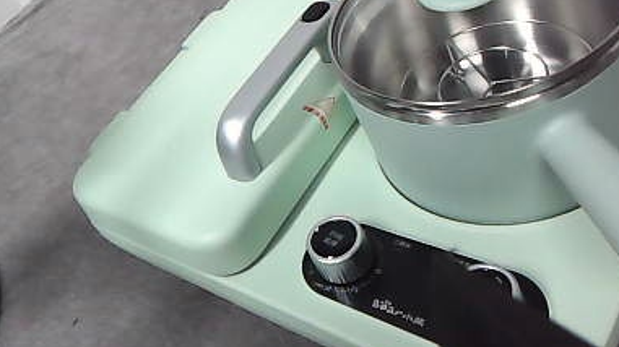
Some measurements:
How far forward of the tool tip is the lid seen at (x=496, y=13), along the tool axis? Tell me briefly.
About 10.5 in along the axis.
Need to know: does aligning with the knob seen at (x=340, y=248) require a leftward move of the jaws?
no
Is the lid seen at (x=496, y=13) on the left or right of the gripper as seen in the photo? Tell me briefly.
That's right.
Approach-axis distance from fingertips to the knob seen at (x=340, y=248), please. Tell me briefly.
Looks like 9.5 in.
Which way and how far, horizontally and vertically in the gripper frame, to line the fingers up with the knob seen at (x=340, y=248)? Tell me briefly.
It's 2.7 in right and 5.7 in down.
